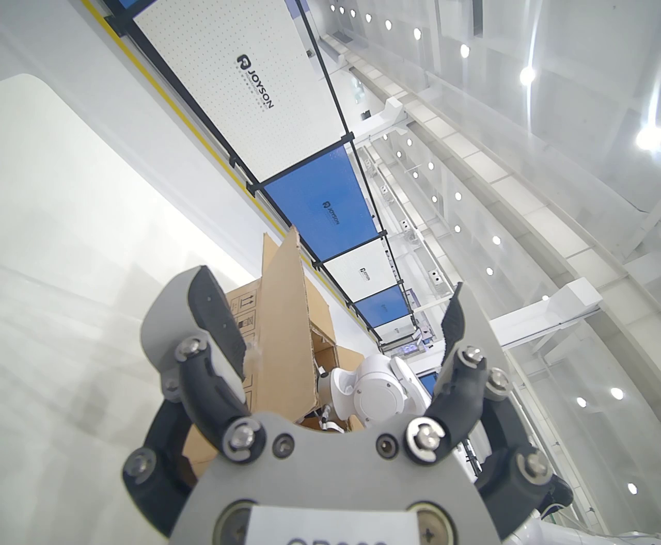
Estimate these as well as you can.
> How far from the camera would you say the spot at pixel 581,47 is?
456.0 centimeters or so.
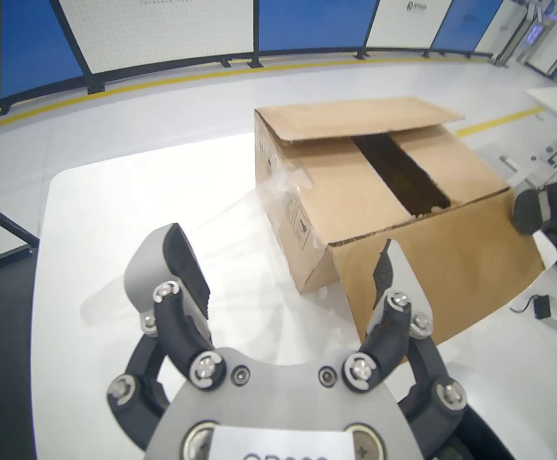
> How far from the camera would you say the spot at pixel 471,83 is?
270.2 centimeters or so.
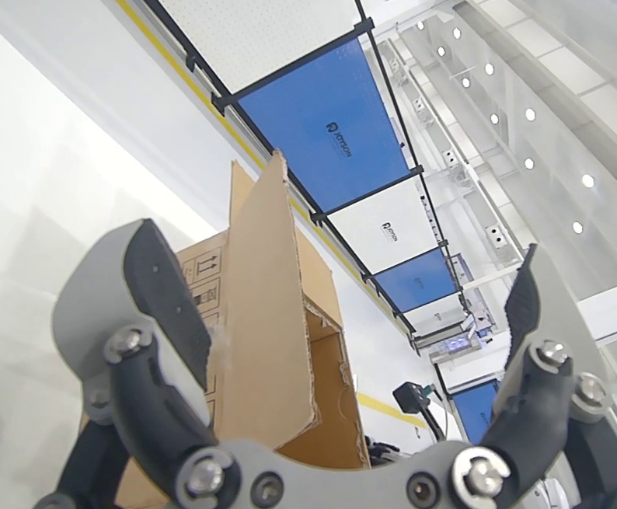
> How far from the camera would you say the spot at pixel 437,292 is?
514.3 centimeters or so.
